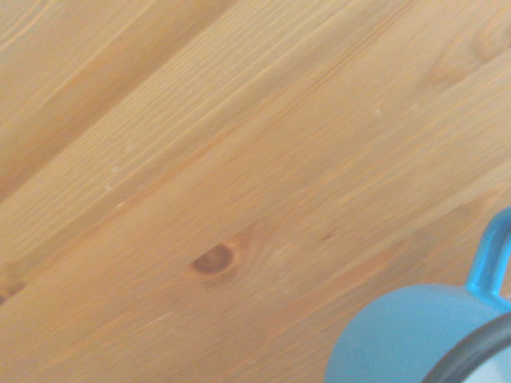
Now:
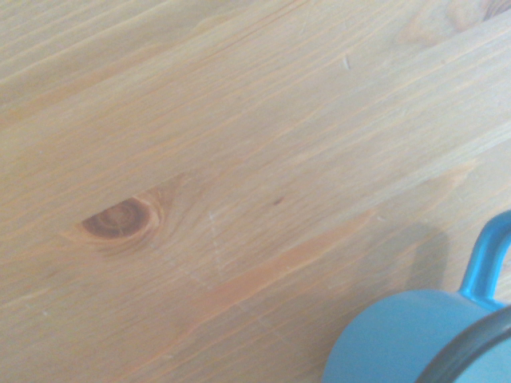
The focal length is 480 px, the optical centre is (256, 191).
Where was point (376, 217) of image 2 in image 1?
[415, 244]
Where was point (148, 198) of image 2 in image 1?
[231, 241]
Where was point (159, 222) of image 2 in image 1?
[240, 260]
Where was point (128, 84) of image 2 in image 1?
[213, 158]
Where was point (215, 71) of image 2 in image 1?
[273, 138]
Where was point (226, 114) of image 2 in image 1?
[283, 170]
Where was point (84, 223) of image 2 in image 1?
[192, 264]
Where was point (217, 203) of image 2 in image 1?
[281, 241]
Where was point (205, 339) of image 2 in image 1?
[279, 351]
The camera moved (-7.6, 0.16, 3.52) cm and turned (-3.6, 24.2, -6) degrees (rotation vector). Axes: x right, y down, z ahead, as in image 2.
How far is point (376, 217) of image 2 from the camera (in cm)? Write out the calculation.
In image 1: (415, 244)
Lens distortion: small
With the camera's turn undone = (415, 244) rotated by (3.6, -24.2, 6) degrees = (202, 217)
Parallax in x = 202 − 376 = -174 px
Pixels from centre = 202 − 256 = -54 px
Depth = (focal length × move right − pixels from centre × move ahead) ÷ parallax = (480 × (-7.6) − (-54) × 3.52) ÷ (-174) = (-3648 − (-190.08)) ÷ (-174) = -3457.92 ÷ (-174) = 19.9 cm
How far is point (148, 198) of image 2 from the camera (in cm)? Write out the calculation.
In image 1: (231, 241)
Lens distortion: small
With the camera's turn undone = (231, 241) rotated by (3.6, -24.2, 6) degrees = (6, 200)
Parallax in x = 6 − 148 = -142 px
Pixels from centre = 6 − 256 = -250 px
Depth = (focal length × move right − pixels from centre × move ahead) ÷ parallax = (480 × (-7.6) − (-250) × 3.52) ÷ (-142) = (-3648 − (-880)) ÷ (-142) = -2768 ÷ (-142) = 19.5 cm
